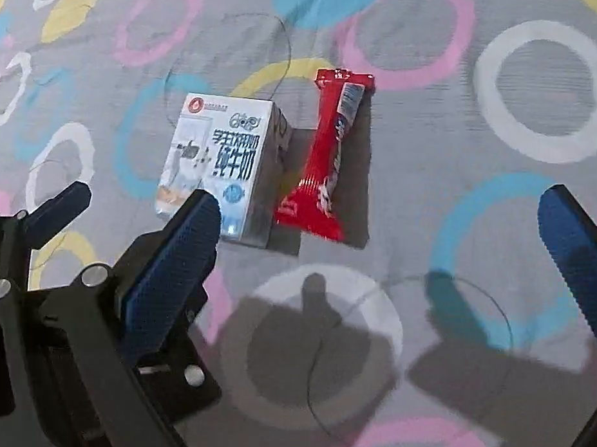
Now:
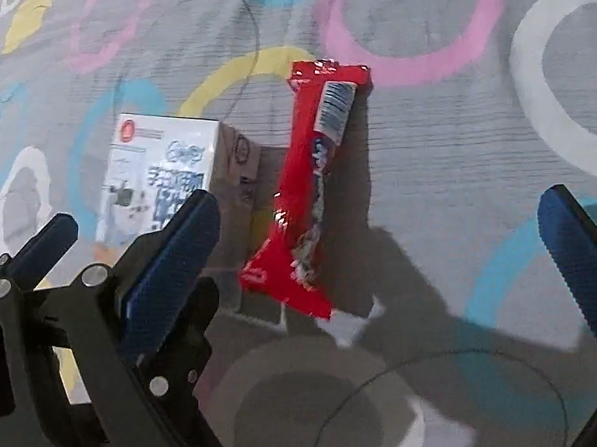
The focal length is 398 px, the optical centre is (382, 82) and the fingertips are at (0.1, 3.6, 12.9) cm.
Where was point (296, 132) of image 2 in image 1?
[322, 116]
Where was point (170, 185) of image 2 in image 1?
[231, 143]
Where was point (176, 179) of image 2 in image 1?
[237, 139]
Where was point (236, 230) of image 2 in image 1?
[272, 182]
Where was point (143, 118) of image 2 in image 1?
[209, 97]
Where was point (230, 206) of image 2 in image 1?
[272, 163]
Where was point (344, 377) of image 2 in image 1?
[344, 295]
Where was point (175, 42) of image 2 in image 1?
[222, 48]
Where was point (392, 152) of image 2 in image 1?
[386, 134]
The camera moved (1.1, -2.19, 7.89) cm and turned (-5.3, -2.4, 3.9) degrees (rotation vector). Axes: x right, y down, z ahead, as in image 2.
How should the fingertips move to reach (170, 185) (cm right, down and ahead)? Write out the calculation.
In image 1: (231, 143)
Lens distortion: too large to triangulate
Estimated depth: about 14.3 cm
Right of the camera: about -8.7 cm
Down from the camera: about 4.2 cm
Offset = (right, down, depth) - fingertips = (-8.7, 4.2, 14.3) - (0.1, 3.6, 12.9) = (-8.8, 0.6, 1.4) cm
If I closed now, would that point be between the fingertips? no
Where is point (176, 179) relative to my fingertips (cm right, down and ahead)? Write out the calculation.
In image 1: (237, 139)
Lens distortion: too large to triangulate
Estimated depth: about 14.3 cm
Right of the camera: about -8.4 cm
Down from the camera: about 4.0 cm
Offset = (right, down, depth) - fingertips = (-8.4, 4.0, 14.3) - (0.1, 3.6, 12.9) = (-8.5, 0.4, 1.4) cm
If I closed now, would that point be between the fingertips? no
